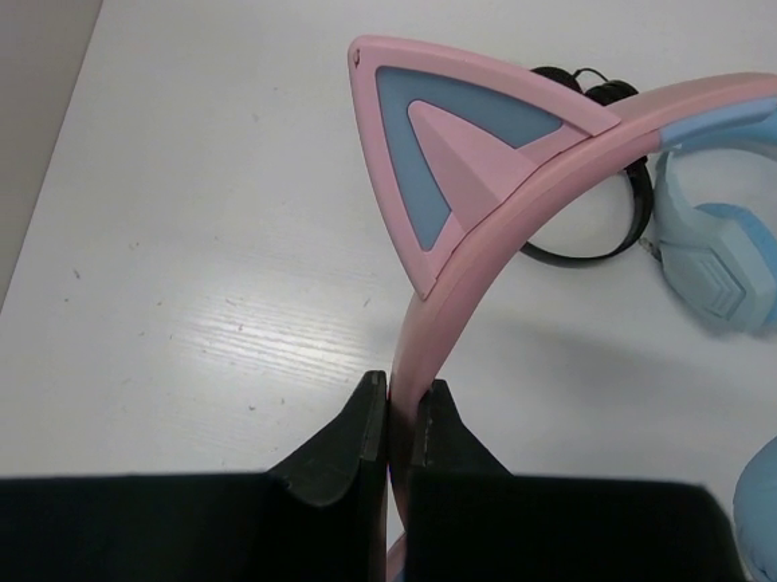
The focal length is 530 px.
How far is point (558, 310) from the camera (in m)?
0.486
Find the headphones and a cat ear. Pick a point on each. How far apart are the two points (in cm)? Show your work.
Headphones: at (726, 264), depth ≈ 41.9 cm
Cat ear: at (458, 126), depth ≈ 10.2 cm
Difference in the image plane ≈ 23.3 cm
Depth difference = 41.9 - 10.2 = 31.7 cm
Distance = √(difference in the image plane² + depth difference²) = √(23.3² + 31.7²) = 39.3 cm
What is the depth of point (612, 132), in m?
0.099
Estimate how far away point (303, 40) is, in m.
0.483
